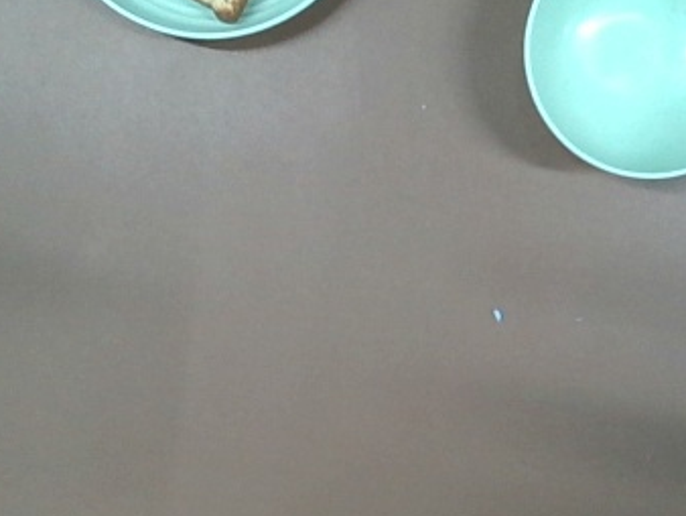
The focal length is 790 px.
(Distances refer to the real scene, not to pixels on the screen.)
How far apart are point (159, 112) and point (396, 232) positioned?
163mm

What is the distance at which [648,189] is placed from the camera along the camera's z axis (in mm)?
464

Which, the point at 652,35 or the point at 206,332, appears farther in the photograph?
the point at 206,332

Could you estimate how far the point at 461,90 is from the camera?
1.533ft

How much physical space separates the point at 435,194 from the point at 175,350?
0.629ft

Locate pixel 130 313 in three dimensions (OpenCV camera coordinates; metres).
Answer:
(-0.135, 0.036, 0.504)

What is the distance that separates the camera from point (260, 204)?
19.19 inches

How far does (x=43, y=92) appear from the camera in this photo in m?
0.49

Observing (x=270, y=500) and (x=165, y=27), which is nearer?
(x=165, y=27)

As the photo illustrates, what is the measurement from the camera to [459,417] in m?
0.49

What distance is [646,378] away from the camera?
478 millimetres

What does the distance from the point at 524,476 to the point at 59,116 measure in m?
0.37

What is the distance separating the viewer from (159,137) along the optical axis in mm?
488

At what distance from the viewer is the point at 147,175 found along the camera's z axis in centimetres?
49.2

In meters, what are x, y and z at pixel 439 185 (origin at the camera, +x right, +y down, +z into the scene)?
(0.058, -0.043, 0.476)

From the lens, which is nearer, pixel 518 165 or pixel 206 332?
pixel 518 165

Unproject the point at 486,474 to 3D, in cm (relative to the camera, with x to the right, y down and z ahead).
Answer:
(9.1, 13.8, 49.5)

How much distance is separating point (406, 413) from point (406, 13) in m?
0.24

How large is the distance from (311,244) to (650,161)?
20.2 cm

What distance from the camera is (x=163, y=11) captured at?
468 millimetres

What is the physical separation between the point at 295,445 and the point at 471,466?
114mm
